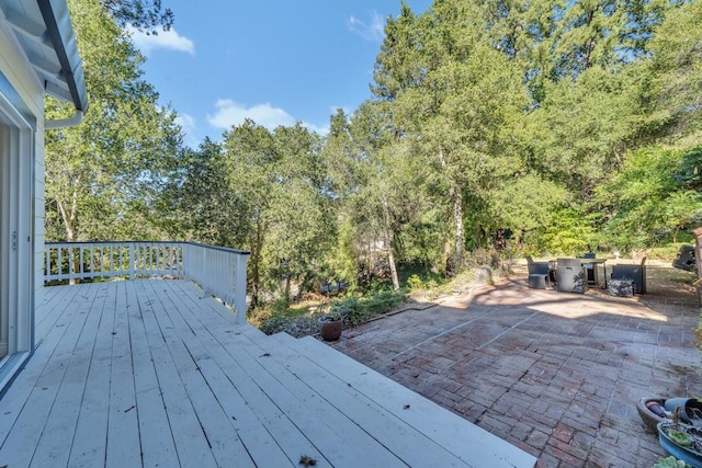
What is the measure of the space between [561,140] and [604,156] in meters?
1.69

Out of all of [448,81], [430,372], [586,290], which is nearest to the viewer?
[430,372]

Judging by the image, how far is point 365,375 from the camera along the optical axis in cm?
229

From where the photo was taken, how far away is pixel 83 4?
7.43 m

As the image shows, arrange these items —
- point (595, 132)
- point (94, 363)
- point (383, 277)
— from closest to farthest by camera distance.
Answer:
1. point (94, 363)
2. point (595, 132)
3. point (383, 277)

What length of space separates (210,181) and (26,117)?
7.12m

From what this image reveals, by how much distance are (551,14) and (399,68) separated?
971cm

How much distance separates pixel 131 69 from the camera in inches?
358

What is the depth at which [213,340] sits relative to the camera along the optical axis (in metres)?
3.02

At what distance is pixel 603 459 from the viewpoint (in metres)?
1.96

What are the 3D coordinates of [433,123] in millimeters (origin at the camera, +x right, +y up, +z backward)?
(2472, 3306, -9023)

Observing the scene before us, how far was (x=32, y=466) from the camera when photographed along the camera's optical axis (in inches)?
54.8

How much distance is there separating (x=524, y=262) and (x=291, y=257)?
934 centimetres

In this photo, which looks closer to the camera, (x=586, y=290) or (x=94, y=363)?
(x=94, y=363)

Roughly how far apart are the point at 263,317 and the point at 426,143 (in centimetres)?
746

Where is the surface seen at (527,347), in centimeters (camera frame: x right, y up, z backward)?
(222, -144, -382)

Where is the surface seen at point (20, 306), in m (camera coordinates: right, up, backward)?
(-2.71, -0.59, -2.48)

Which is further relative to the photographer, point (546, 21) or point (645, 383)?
point (546, 21)

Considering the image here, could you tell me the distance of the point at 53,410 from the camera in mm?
1831

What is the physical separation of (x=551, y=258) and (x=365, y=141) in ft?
30.9

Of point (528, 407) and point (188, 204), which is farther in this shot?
point (188, 204)

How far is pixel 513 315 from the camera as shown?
5.39 m

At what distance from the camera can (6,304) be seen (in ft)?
8.14
